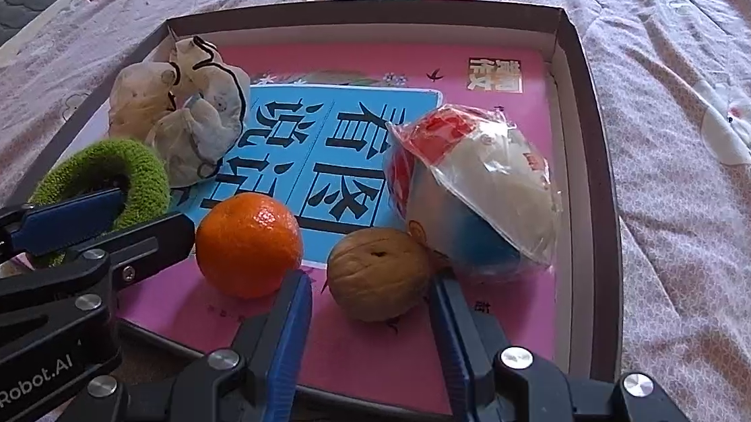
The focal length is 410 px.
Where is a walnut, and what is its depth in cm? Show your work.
Location: (378, 283)
Edges: (337, 305), (419, 241)
Size in pixels = √((419 - 337)² + (305 - 241)²) = 104 px
Real size ≈ 3.4 cm
Depth = focal length × real size / size in pixels = 410 × 3.4 / 104 = 13.4 cm
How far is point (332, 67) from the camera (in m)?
0.251
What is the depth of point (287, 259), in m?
0.141
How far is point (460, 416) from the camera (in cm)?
7.3
